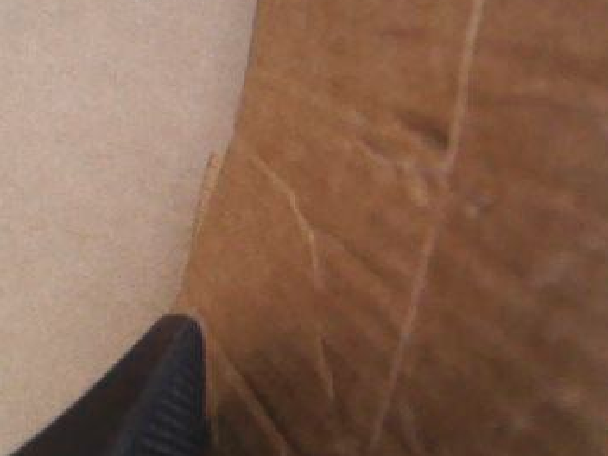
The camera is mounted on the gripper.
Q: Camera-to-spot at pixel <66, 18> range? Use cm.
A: 17.1
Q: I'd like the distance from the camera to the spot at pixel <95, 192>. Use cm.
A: 17.4
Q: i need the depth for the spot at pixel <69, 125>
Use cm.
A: 17.4
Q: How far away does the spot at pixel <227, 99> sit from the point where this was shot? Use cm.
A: 16.7
